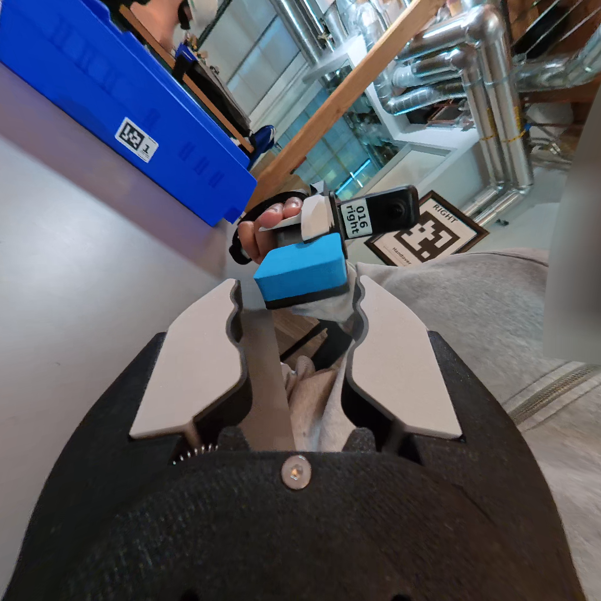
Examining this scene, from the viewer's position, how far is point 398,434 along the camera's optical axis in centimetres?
6.2

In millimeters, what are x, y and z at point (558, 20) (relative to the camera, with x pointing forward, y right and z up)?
(2039, 2084, 2264)

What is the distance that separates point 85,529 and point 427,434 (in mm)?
72

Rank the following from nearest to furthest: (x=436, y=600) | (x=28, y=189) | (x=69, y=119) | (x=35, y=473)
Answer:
(x=436, y=600) → (x=35, y=473) → (x=28, y=189) → (x=69, y=119)

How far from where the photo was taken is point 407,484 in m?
0.048

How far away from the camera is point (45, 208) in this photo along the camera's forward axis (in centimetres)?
18.1

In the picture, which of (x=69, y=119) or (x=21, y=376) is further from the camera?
(x=69, y=119)

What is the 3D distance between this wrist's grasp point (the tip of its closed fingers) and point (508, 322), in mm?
248

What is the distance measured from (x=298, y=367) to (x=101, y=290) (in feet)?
1.082

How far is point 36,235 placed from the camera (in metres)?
0.162

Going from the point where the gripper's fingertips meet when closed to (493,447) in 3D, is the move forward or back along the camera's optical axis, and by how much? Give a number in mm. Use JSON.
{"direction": "back", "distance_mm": 87}

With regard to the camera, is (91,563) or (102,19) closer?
(91,563)

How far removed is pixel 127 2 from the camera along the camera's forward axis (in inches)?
86.61

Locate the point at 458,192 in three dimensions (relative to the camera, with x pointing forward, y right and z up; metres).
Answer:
(2.932, 1.836, 1.250)

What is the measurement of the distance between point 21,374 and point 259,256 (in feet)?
0.649

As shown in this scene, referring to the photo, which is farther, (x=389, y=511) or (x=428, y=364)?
(x=428, y=364)

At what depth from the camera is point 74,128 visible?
0.284 m

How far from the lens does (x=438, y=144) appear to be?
10.156 feet

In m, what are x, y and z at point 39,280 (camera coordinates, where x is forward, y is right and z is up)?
(0.145, -0.150, 0.011)

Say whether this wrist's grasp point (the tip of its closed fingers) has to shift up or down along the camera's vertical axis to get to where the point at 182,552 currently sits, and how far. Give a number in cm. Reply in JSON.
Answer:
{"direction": "down", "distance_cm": 5.0}

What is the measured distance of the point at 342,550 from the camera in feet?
0.133

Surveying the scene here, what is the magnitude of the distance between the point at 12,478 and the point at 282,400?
176 millimetres

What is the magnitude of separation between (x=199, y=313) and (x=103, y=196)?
231 mm

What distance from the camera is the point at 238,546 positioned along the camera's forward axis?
4.1cm

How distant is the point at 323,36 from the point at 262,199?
3.610 metres

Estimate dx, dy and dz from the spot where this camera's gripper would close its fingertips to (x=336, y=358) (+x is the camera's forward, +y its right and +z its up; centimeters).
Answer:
(34.1, 7.1, -12.1)

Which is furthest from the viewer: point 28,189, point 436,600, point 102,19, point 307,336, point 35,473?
point 307,336
